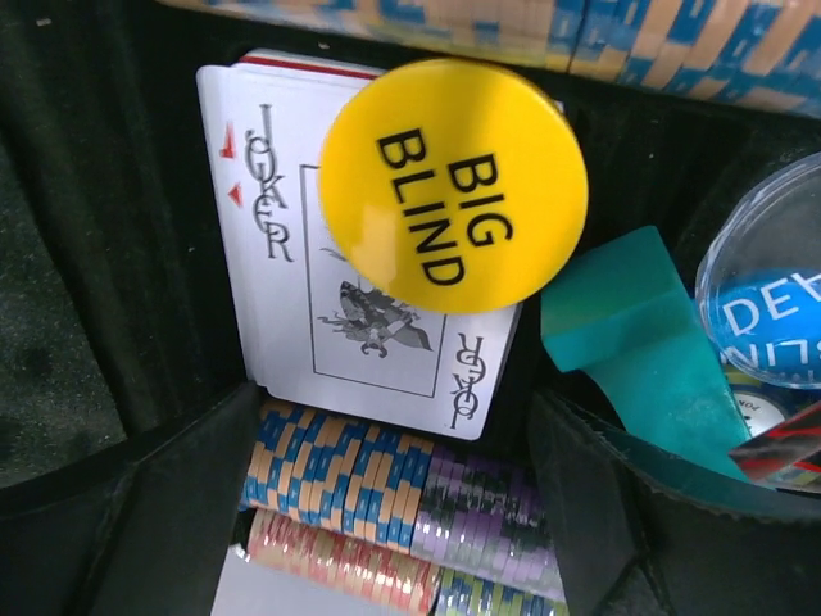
If I crop a thin strip at a time from the left side, which of the joker card seen at column 322, row 334 or the teal plastic wedge seen at column 635, row 334 stays in the picture longer? -> the teal plastic wedge
Pushing the teal plastic wedge seen at column 635, row 334 from its left side in the image, would it travel toward the middle or the edge of the photo? -> the edge
